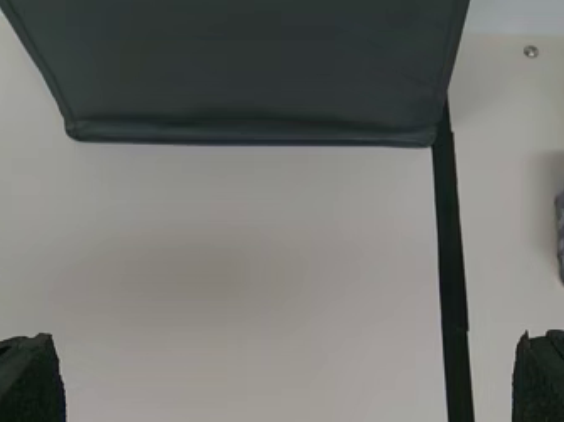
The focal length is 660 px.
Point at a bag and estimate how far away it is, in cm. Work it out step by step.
Location: (179, 24)
Edge pixels: (12, 26), (462, 26)
Span in pixels = 462 - 12 = 450 px
True span ~ 28.9 cm
Distance from the camera = focal length * true span / span in pixels = 660 * 28.9 / 450 = 42.4 cm
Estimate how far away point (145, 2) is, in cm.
39.8
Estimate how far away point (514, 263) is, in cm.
49.6
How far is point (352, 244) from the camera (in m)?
0.495
